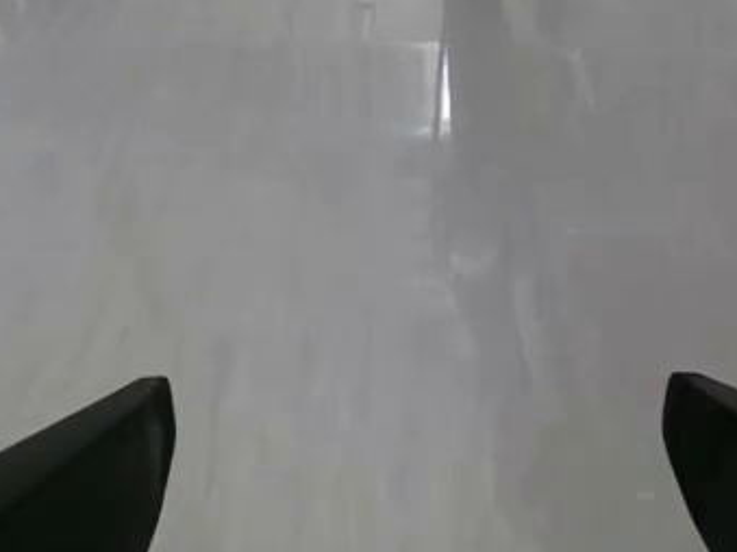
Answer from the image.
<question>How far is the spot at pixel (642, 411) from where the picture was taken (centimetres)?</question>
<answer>19.7</answer>
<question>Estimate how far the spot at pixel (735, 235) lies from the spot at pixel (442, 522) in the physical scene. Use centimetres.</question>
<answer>14.1</answer>
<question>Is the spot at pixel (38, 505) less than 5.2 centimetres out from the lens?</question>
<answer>No.</answer>
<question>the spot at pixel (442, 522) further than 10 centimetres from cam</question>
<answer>Yes.</answer>
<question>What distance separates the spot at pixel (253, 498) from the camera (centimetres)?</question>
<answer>17.9</answer>
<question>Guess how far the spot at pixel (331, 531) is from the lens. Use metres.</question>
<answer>0.175</answer>
